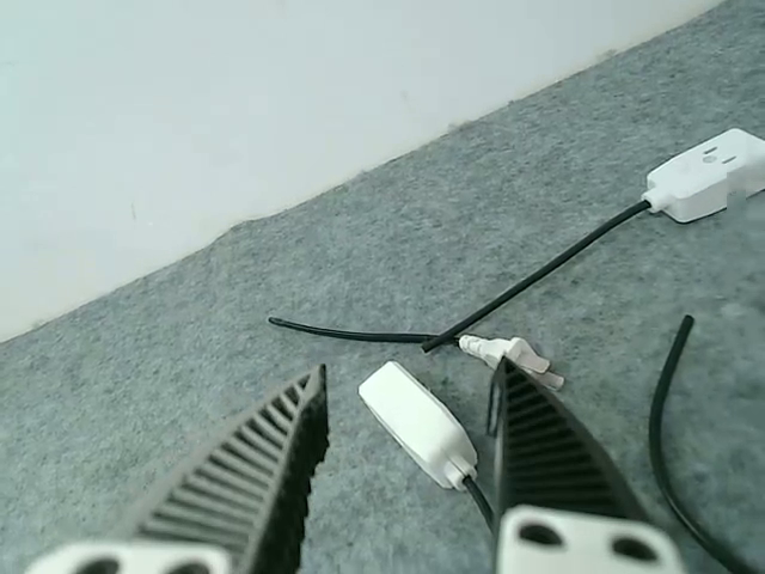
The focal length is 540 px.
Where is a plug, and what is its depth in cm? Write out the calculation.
Location: (691, 185)
Endpoints: (692, 148), (723, 209)
Apparent span = sqrt((723 - 692)^2 + (209 - 148)^2) = 68 px
Real span: about 3.3 cm
Depth = focal length * real span / apparent span = 540 * 3.3 / 68 = 26.2 cm
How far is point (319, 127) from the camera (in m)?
0.399
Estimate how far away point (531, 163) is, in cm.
34.5
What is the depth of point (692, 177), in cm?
25.0
